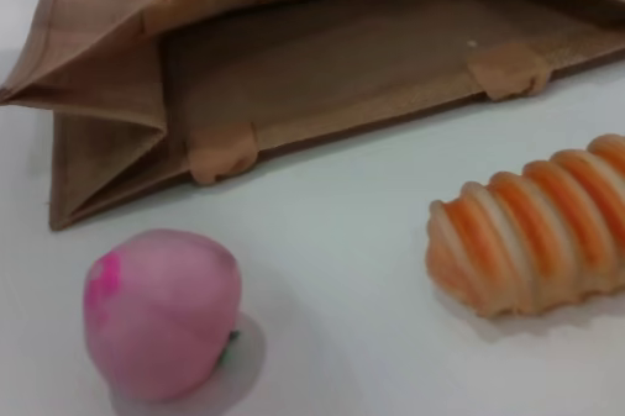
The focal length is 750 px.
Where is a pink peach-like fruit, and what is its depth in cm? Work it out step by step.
Location: (163, 309)
Edge pixels: (84, 316), (237, 316)
Span in pixels = 237 - 84 = 153 px
Actual span ≈ 5.3 cm
Distance from the camera = focal length * actual span / span in pixels = 750 * 5.3 / 153 = 26.0 cm
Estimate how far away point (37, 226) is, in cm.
36.2
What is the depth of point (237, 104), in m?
0.41
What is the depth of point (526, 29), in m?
0.41
